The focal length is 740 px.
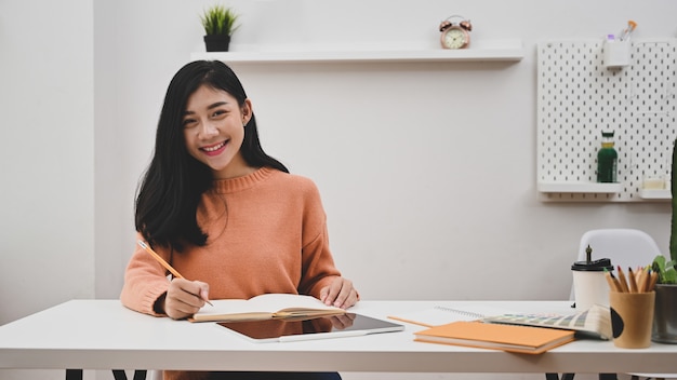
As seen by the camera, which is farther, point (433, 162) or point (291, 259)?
point (433, 162)

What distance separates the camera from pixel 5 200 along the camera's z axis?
302 centimetres

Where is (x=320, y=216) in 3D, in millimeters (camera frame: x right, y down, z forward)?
(-49, 73, 2041)

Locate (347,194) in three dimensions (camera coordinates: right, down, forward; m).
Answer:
(0.04, 0.02, 3.21)

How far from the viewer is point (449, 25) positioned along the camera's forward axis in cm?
309

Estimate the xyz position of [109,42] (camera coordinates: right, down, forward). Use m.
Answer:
(-0.98, -0.64, 3.17)

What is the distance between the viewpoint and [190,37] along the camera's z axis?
3.25m

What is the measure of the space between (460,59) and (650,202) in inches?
40.0

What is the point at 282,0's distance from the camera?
10.5 ft

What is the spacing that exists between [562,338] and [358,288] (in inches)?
77.9

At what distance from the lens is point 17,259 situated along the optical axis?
303 cm

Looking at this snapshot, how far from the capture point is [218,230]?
6.18 feet

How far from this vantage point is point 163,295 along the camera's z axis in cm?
158

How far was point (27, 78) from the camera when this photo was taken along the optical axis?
300 cm

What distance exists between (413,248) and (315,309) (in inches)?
67.6

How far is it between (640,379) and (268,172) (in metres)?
1.96

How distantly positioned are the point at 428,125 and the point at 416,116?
66 mm

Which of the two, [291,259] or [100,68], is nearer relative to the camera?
[291,259]

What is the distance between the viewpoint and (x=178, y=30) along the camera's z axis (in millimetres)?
3248

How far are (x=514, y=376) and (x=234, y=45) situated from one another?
6.20ft

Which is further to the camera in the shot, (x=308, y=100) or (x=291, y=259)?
(x=308, y=100)
